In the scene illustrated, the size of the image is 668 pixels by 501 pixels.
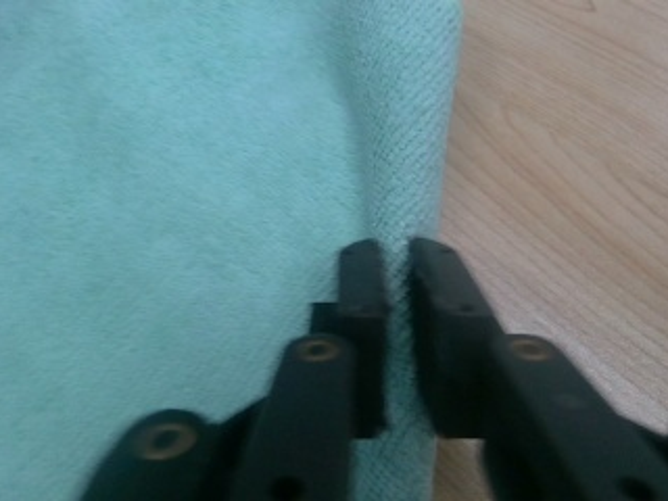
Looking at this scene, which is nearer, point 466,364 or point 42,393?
point 466,364

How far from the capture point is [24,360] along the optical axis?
0.336ft

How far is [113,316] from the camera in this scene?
0.342 feet

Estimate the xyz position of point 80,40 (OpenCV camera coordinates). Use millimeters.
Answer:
(-84, -70, 154)

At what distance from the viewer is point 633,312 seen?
10.8 cm

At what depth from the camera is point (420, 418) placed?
0.09 metres

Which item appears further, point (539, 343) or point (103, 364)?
point (103, 364)

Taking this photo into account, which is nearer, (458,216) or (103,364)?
(103,364)

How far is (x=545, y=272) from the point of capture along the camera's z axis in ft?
0.37

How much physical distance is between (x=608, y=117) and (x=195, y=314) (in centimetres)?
12.5

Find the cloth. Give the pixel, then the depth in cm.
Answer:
(120, 209), 11.9 cm

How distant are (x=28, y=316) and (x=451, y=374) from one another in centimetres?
9.6

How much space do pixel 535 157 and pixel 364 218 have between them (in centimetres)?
5.6

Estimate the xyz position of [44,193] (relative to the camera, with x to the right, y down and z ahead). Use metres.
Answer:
(-0.078, -0.016, 0.125)

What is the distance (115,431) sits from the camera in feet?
0.31

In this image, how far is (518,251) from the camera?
0.12 m

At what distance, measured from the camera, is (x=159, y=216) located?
0.12 metres

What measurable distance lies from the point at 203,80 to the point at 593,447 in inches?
5.28
